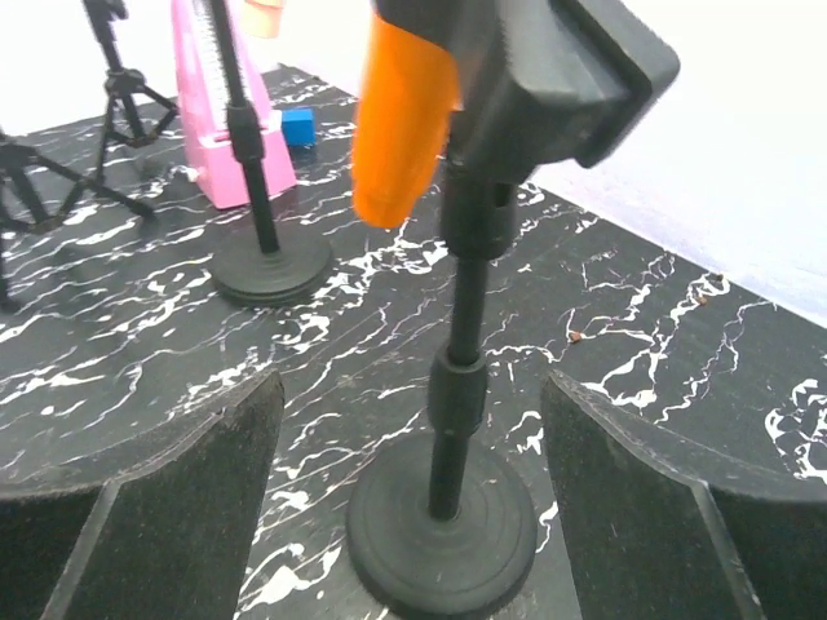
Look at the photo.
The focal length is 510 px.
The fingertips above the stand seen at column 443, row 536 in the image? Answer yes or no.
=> Yes.
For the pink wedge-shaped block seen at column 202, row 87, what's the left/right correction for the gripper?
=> Left 19.8 centimetres.
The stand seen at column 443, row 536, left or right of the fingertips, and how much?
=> Right 1.8 centimetres.
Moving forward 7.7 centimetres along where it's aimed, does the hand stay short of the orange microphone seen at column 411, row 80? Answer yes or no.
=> No.
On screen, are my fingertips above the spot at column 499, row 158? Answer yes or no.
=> No.
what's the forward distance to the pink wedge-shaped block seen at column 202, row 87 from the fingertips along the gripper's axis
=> About 38.7 centimetres.
